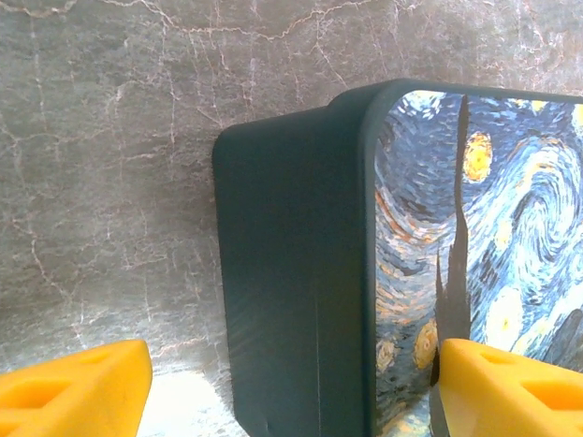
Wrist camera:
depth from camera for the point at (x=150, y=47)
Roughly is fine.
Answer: Roughly 11 cm from the viewpoint.
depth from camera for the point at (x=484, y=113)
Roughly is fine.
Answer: Roughly 9 cm from the viewpoint.
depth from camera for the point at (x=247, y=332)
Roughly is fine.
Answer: Roughly 12 cm from the viewpoint.
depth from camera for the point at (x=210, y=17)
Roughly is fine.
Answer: Roughly 12 cm from the viewpoint.
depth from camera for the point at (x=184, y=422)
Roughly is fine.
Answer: Roughly 13 cm from the viewpoint.
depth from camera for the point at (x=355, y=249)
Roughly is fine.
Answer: Roughly 7 cm from the viewpoint.
